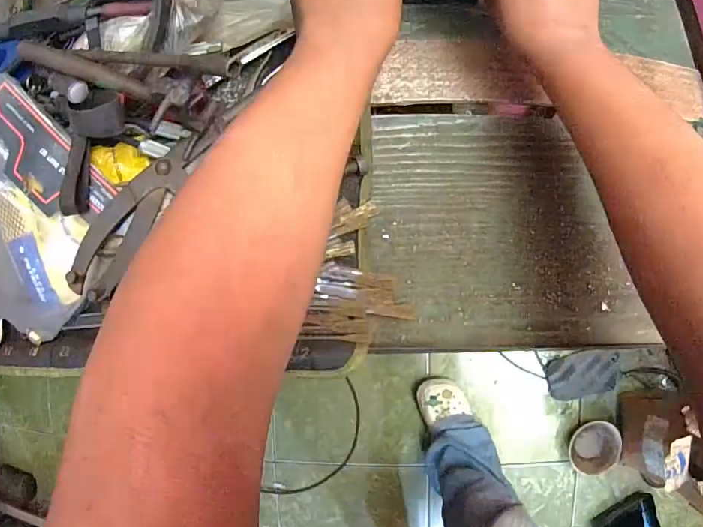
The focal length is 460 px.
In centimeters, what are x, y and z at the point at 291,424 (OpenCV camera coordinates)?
(-16.0, 40.0, 111.9)

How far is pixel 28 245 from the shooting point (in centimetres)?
34.4

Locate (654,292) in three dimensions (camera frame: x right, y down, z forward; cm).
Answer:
(16.2, 1.1, 21.1)

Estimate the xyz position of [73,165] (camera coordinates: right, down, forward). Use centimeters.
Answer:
(-22.6, -8.5, 32.0)

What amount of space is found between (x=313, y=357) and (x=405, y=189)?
15.6cm

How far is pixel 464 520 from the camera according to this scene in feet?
2.260

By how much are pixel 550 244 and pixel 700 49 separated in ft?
0.983

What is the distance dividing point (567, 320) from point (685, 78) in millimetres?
297

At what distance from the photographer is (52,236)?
1.144ft

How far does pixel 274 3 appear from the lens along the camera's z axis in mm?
375

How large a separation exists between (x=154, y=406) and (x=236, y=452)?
43mm

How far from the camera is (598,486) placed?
98.9 cm

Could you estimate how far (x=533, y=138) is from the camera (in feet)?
1.225

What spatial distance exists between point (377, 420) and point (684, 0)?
3.501ft

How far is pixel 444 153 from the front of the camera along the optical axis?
0.383 metres

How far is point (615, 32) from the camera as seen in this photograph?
372 mm

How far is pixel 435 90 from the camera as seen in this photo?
1.276ft
